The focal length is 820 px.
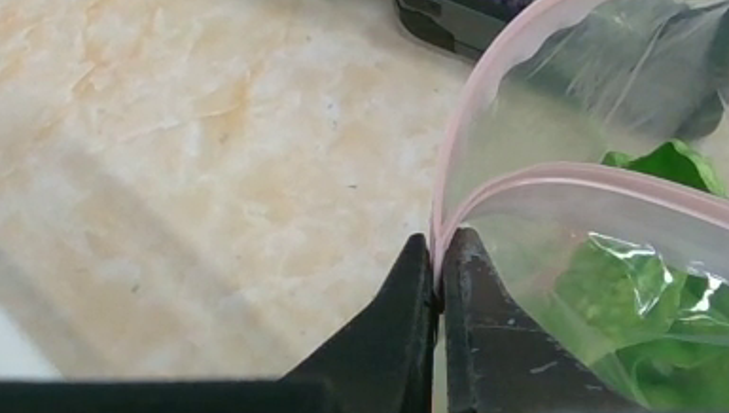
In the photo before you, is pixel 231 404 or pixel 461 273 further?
pixel 461 273

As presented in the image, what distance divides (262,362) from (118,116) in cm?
18.0

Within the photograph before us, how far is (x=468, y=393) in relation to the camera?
80 millimetres

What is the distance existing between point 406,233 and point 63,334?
18.7 cm

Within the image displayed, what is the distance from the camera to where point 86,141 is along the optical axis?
50.0 centimetres

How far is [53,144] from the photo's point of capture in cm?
50.1

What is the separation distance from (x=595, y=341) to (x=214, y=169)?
34.8cm

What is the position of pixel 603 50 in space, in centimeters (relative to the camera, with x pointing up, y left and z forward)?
(3.5, -5.4, 17.7)

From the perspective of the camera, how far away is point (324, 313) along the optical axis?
1.458ft

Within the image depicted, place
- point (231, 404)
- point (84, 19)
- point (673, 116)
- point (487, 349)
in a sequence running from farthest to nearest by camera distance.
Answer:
point (84, 19) > point (673, 116) > point (487, 349) > point (231, 404)

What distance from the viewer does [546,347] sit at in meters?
0.093

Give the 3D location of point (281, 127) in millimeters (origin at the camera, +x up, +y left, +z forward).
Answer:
(48, 49, 497)

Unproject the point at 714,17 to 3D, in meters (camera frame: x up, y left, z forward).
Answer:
(0.044, -0.082, 0.182)

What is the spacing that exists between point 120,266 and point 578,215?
0.360 m

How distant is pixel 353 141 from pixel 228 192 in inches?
3.07

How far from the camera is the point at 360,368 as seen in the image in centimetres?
8.8

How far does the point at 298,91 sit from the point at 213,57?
61mm

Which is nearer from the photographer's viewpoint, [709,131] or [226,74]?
[709,131]

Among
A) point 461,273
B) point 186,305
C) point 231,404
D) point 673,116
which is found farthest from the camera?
point 186,305

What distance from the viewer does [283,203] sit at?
1.559 ft

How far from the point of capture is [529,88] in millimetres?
167

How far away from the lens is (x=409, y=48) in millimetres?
518

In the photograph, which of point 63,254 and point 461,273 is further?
point 63,254
